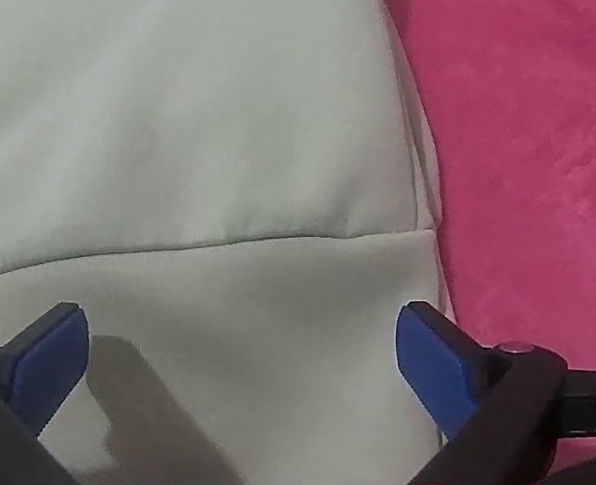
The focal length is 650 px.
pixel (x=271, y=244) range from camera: 0.162 metres
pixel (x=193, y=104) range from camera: 0.186 metres
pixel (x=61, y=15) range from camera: 0.216 metres
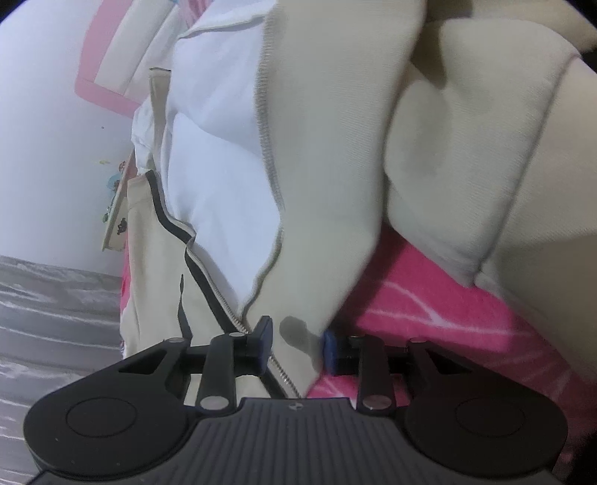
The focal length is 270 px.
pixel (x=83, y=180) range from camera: 1.266 metres
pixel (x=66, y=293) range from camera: 1.144 metres
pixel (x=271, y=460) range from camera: 0.041 metres
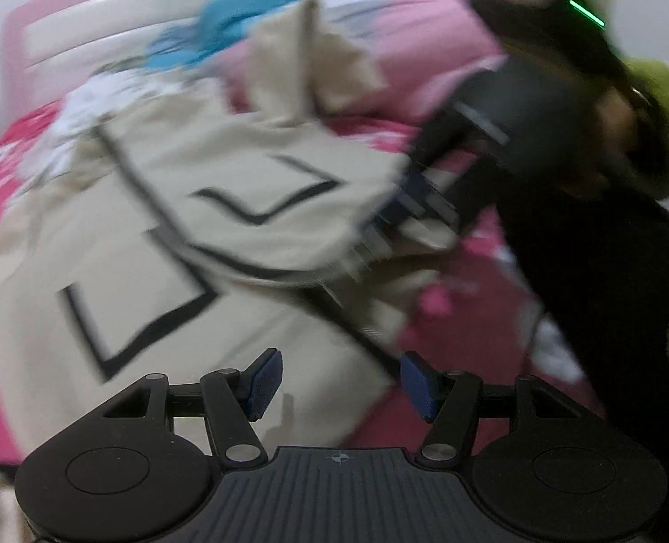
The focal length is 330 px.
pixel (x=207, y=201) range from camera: 0.300 metres
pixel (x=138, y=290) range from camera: 0.220 metres
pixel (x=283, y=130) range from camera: 0.404 metres
